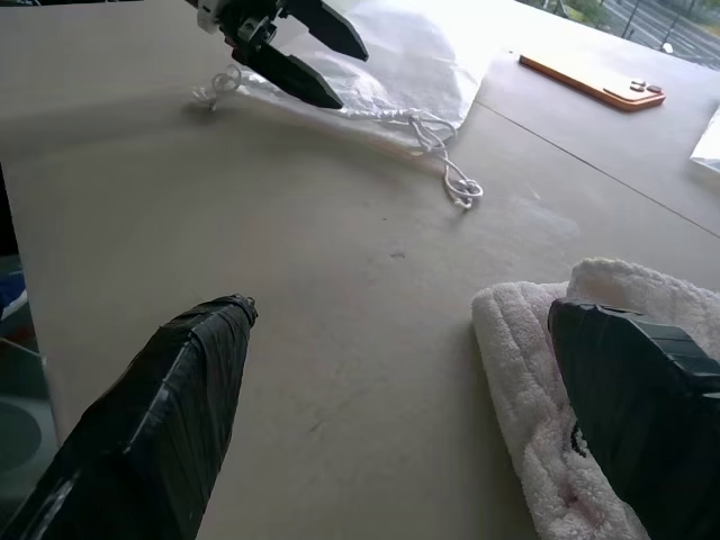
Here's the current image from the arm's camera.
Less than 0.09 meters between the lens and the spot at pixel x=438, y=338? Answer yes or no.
No.
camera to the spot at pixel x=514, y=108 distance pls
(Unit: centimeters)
Approx. 38.1 centimeters.
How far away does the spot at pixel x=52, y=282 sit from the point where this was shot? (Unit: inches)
Approx. 9.0 inches.
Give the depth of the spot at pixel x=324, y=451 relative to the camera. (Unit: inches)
Approx. 6.9 inches.
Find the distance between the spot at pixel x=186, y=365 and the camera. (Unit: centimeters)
Approx. 6.8 centimeters.
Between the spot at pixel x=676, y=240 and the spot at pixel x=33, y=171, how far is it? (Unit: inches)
Approx. 16.3 inches.
